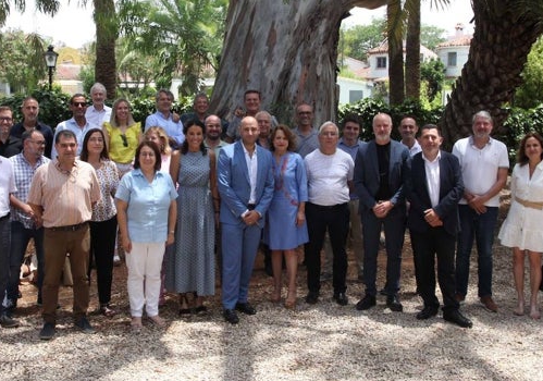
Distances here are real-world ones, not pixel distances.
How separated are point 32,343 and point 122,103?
2.84 m

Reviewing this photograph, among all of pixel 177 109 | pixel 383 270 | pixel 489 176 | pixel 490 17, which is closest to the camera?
pixel 489 176

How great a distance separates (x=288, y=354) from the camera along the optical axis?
540 cm

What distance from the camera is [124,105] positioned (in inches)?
289

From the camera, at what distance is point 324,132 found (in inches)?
260

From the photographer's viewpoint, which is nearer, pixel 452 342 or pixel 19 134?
pixel 452 342

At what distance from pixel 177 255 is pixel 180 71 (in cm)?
2524

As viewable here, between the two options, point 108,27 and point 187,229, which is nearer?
point 187,229

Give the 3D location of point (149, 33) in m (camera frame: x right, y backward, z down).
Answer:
(-4.75, -26.56, -6.13)

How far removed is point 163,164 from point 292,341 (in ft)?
6.57

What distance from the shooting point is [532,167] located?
644cm

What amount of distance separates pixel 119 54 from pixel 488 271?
36.5 m

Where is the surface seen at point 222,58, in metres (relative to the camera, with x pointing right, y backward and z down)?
(-0.72, -10.04, -1.94)

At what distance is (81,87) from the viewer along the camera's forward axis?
52.1m

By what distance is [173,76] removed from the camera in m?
31.0

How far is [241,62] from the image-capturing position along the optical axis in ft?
31.8

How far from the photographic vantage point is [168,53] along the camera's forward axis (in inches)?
1122

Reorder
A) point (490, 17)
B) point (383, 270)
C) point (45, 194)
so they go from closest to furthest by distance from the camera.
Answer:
point (45, 194)
point (383, 270)
point (490, 17)

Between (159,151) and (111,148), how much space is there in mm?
1602

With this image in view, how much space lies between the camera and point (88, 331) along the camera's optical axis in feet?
19.1

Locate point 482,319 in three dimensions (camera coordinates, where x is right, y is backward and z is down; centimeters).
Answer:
(190, -637, 116)

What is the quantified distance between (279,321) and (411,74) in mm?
15546

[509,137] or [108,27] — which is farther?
[509,137]
